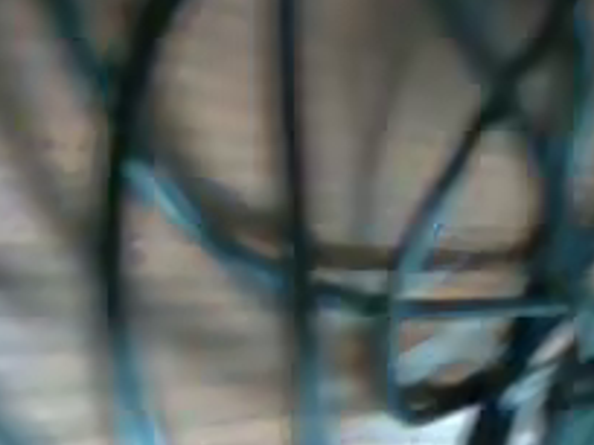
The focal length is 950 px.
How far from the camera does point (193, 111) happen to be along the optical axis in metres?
0.150

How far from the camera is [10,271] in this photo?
0.141 m

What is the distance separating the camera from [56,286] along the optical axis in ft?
0.480

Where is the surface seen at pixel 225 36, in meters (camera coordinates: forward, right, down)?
(0.149, -0.010, -0.028)

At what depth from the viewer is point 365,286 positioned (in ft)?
0.628

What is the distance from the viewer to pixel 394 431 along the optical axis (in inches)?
8.58

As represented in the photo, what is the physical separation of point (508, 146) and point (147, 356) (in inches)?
3.58

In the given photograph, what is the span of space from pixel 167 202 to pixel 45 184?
0.065 ft

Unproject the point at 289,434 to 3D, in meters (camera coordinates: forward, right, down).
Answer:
(0.193, -0.001, 0.043)

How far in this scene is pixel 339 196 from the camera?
17.7 centimetres

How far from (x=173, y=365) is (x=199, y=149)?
3.8 centimetres

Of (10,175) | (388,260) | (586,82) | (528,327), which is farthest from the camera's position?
(528,327)

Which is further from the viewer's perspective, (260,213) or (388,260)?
(388,260)

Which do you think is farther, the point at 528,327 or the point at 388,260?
the point at 528,327

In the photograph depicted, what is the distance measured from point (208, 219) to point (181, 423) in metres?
0.039

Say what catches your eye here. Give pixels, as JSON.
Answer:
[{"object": "black cables", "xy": [292, 196]}]

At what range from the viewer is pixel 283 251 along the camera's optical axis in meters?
0.173

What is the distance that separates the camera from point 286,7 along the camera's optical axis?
154 millimetres
